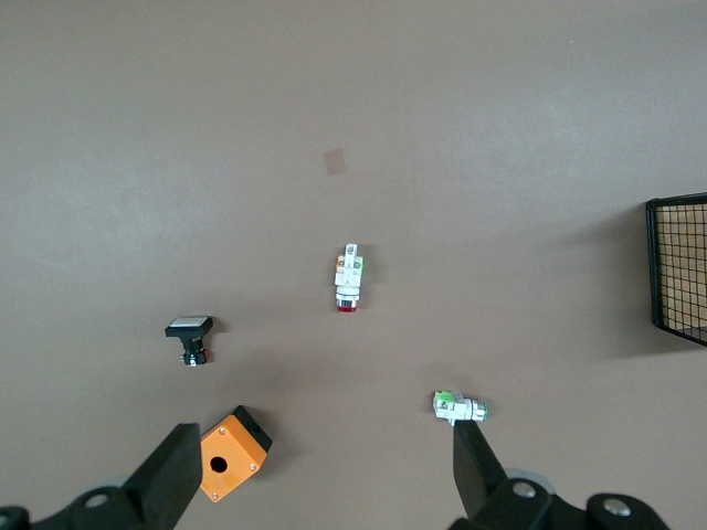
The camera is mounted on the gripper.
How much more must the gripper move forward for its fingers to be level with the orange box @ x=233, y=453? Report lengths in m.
around 0.336 m
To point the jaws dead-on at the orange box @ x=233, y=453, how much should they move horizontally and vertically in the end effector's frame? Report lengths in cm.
left 14.0 cm, down 19.0 cm
